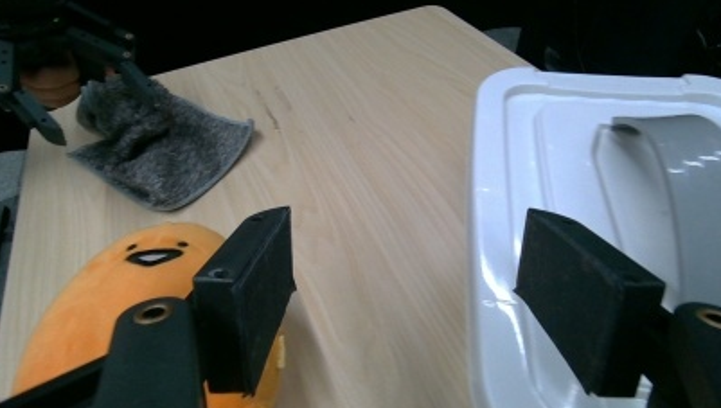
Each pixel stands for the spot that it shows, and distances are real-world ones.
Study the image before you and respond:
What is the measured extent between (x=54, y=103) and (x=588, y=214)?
1.496 ft

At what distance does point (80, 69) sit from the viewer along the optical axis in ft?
1.23

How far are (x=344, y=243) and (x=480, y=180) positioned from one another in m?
0.17

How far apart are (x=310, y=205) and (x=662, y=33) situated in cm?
154.4

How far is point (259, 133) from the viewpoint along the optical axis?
44.2 centimetres

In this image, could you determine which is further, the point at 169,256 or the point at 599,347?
the point at 169,256

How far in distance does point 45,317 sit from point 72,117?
38.1 centimetres

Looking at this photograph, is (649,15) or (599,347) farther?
(649,15)

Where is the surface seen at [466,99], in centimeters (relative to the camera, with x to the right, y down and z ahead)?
(12.7, -12.4, 46.4)

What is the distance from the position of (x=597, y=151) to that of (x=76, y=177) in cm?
47.2

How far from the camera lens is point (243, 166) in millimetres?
408

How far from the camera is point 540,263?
0.305 feet

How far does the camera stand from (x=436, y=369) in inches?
10.28

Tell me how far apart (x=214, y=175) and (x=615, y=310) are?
1.256 feet

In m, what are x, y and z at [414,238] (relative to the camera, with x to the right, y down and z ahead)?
(0.046, 0.029, 0.334)

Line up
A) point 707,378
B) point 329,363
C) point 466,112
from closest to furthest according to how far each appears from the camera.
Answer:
point 707,378 < point 329,363 < point 466,112

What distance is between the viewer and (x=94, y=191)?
1.296 ft

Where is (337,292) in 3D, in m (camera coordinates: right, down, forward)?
(-0.018, 0.069, 0.305)

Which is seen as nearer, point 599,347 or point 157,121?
point 599,347

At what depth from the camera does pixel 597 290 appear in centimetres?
7.2

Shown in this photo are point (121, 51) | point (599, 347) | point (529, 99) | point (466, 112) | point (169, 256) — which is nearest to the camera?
point (599, 347)

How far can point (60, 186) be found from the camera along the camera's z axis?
403mm

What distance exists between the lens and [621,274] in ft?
0.22
